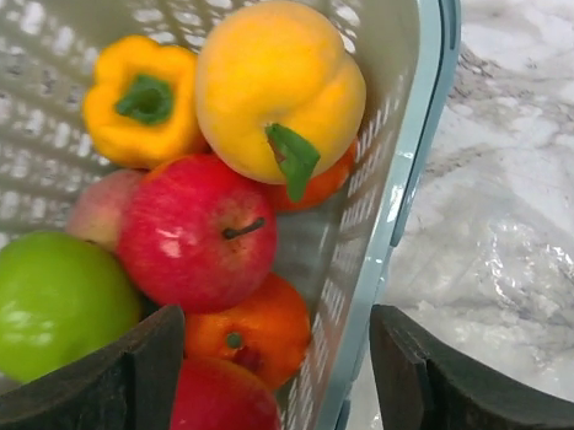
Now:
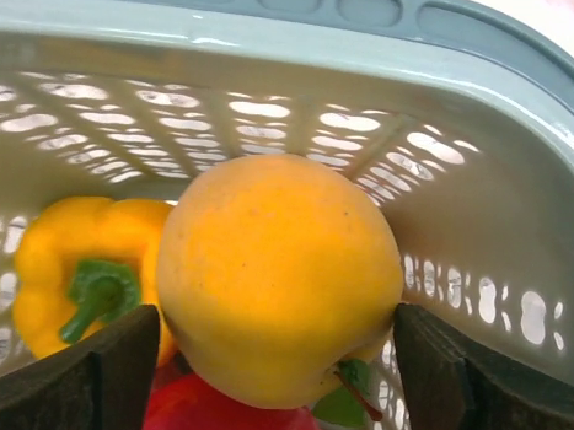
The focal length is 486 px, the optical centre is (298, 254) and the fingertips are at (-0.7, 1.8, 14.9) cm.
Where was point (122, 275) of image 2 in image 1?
[163, 91]
